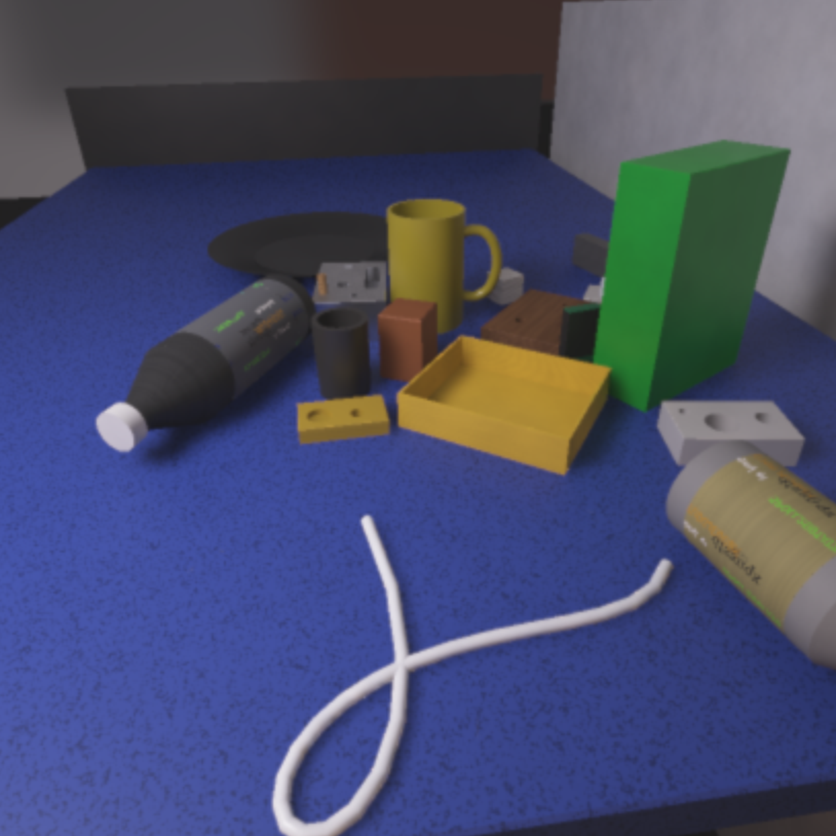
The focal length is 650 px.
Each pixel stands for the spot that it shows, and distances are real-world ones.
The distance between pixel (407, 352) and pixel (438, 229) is 12 cm.
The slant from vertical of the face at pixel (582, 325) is 0 deg.
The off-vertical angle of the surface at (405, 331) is 1 deg.
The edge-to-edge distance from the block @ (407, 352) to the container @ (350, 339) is 1 cm.
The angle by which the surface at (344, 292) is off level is 1 deg.
